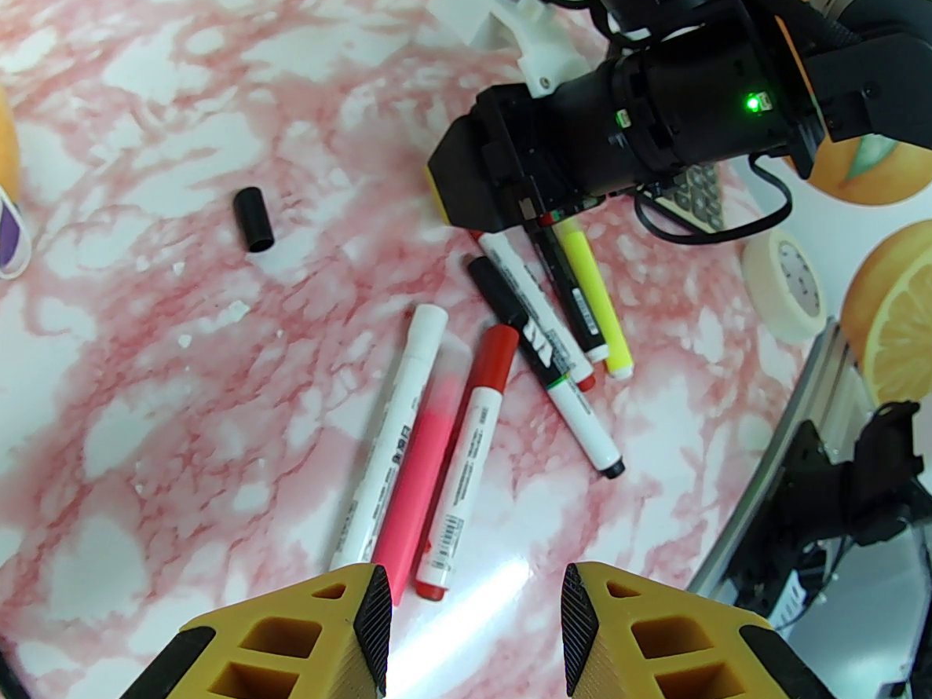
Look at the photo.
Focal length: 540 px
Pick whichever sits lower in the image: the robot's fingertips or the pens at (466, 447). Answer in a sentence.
The robot's fingertips are lower in the image.
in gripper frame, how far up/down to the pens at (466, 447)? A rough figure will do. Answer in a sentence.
The gripper's vertical error to the pens at (466, 447), expressed in its own frame, is 8 centimeters down.
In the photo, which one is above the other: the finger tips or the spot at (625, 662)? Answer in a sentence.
In the photo, the finger tips are above the spot at (625, 662).
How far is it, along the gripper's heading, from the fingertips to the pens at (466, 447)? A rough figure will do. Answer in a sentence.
The forward offset of the pens at (466, 447) from the gripper's fingertips along the gripper's pointing direction is 13 centimeters.
